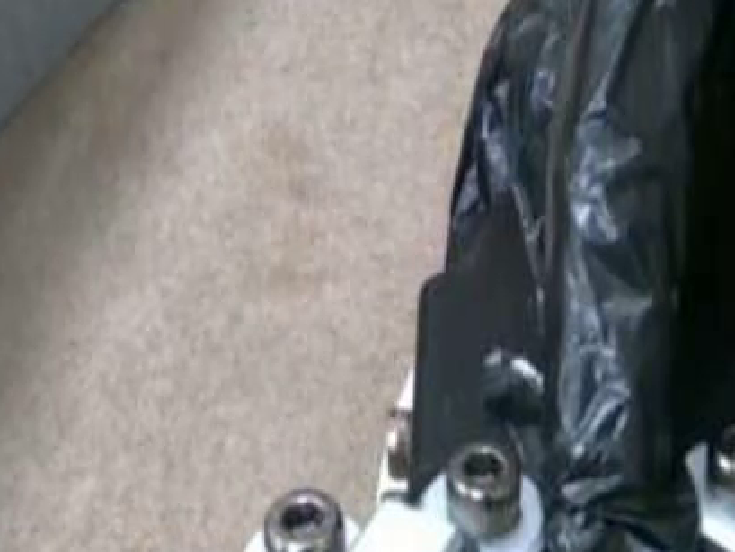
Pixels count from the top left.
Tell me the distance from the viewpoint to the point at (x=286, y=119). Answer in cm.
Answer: ~55.5 centimetres.
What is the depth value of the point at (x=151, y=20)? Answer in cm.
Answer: ~64.7 centimetres.
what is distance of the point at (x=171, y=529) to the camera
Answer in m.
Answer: ~0.422 metres.
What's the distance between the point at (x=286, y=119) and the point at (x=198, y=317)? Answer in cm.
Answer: ~12.3 centimetres.
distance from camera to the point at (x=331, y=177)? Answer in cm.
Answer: ~50.9 centimetres.
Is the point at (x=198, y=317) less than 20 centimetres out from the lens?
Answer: No.
